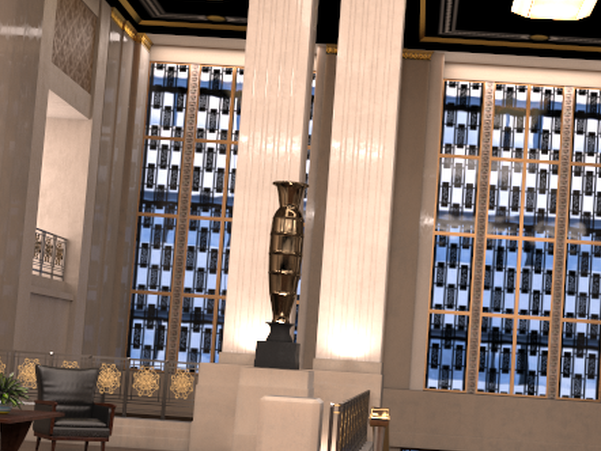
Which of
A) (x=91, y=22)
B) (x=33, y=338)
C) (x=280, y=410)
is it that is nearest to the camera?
(x=280, y=410)

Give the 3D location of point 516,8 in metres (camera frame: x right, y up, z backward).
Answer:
(3.18, 3.19, -17.60)

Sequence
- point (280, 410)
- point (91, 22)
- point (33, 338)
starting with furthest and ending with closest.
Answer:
1. point (91, 22)
2. point (33, 338)
3. point (280, 410)

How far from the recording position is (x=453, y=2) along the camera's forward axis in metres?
17.8

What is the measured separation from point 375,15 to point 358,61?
1.83ft

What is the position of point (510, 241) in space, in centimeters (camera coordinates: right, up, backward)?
(358, -27, -2020)

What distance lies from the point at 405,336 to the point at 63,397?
856 cm

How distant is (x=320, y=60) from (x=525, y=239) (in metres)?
4.61

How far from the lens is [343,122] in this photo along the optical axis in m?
13.2

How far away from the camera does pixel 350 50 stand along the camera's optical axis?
13319 mm

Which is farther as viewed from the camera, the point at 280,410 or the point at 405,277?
the point at 405,277

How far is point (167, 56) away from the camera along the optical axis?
21.1 meters

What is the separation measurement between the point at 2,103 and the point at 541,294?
9.89m

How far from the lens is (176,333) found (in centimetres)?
2054

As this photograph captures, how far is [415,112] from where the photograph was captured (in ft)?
65.6

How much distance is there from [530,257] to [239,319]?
27.6 feet

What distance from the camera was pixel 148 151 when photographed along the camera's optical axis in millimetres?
20990

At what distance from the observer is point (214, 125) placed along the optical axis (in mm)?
20925

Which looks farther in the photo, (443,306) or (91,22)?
(443,306)

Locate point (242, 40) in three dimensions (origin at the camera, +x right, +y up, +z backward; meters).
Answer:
(-0.95, 3.11, -20.40)

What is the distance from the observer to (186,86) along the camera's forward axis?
2106cm

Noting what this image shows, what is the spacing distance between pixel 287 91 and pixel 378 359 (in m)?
3.11
